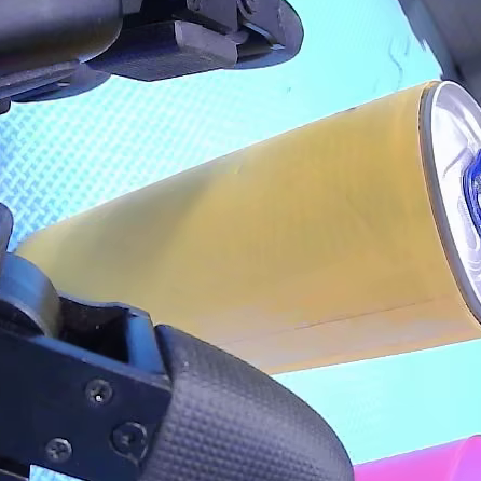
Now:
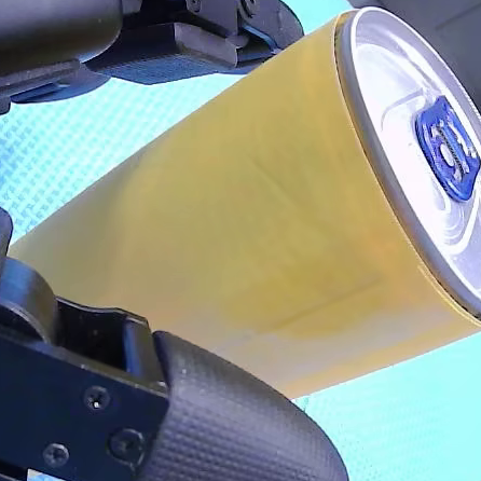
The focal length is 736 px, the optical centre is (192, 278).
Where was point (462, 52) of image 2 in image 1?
[466, 8]
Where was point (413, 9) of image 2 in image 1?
out of view
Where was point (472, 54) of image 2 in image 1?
[477, 12]
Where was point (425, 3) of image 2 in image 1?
out of view
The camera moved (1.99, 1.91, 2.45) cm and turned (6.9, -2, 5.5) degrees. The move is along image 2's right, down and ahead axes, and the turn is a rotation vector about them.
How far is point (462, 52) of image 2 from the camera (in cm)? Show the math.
Same point in image 1: (466, 8)
Lens distortion: too large to triangulate
Estimated depth ≈ 228.1 cm
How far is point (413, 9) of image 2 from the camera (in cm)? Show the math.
Same point in image 1: out of view, so can't triangulate
Estimated depth ≈ 224.7 cm
